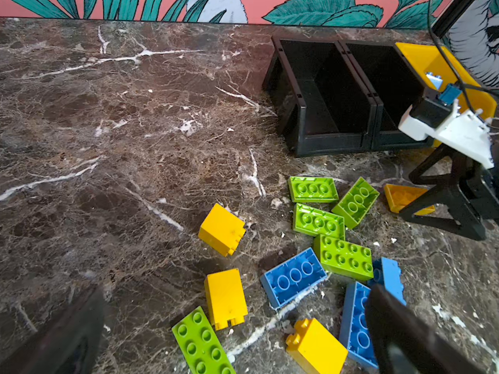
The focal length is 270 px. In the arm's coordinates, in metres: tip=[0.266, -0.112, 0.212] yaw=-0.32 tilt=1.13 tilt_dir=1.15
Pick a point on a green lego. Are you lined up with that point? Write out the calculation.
Green lego: at (214, 373)
Where the gripper would land if lowered straight down: (186, 342)
Offset right in the image ≈ 0.026 m
Offset up in the image ≈ -0.021 m
Image right, in the arm's axes = (cos(yaw), sin(yaw)) = (cos(-0.32), sin(-0.32)) = (0.949, -0.315)
Image up, in the arm's axes = (-sin(yaw), cos(yaw)) = (0.315, 0.949)
Move = offset right * image right + offset up * image up = 0.026 * (0.949, -0.315) + (-0.021) * (0.315, 0.949) = (0.018, -0.028) m
Goal = tip + move = (0.266, -0.112) + (0.018, -0.028) = (0.284, -0.140) m
Length of the move = sqrt(0.018^2 + (-0.028)^2) = 0.033 m
Lined up (within 0.02 m)? 0.033 >= 0.02, so no
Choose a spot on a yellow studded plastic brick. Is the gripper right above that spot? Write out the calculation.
Yellow studded plastic brick: at (315, 348)
Where the gripper would land if lowered straight down: (186, 342)
Offset right in the image ≈ 0.114 m
Offset up in the image ≈ -0.007 m
Image right, in the arm's axes = (cos(yaw), sin(yaw)) = (cos(-0.32), sin(-0.32)) = (0.949, -0.315)
Image up, in the arm's axes = (-sin(yaw), cos(yaw)) = (0.315, 0.949)
Move = offset right * image right + offset up * image up = 0.114 * (0.949, -0.315) + (-0.007) * (0.315, 0.949) = (0.106, -0.043) m
Goal = tip + move = (0.266, -0.112) + (0.106, -0.043) = (0.372, -0.155) m
Length of the move = sqrt(0.106^2 + (-0.043)^2) = 0.114 m
Lined up (within 0.02 m)? 0.114 >= 0.02, so no
